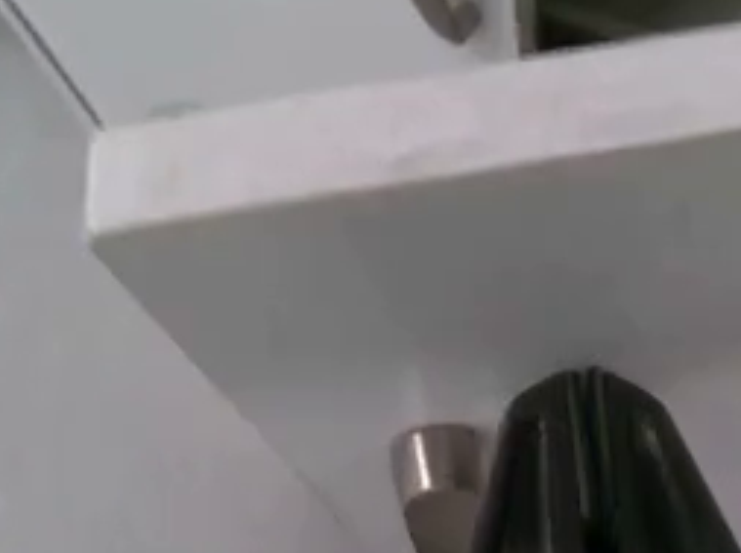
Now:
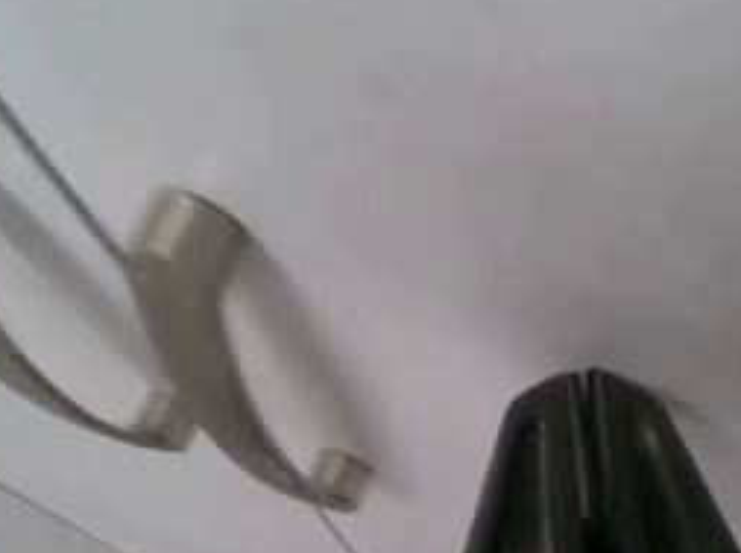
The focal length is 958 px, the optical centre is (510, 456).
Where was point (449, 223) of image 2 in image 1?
out of view
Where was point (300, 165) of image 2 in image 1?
out of view
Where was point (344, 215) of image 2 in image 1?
out of view
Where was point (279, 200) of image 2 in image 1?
out of view
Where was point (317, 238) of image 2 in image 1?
out of view
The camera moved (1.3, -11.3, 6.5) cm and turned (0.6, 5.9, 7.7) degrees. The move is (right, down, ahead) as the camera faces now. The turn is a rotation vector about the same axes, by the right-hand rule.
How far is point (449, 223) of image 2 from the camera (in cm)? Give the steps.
In image 1: out of view, so can't triangulate
Depth by eye ≈ 13.8 cm
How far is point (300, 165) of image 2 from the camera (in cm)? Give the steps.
In image 1: out of view, so can't triangulate
Depth by eye ≈ 14.2 cm
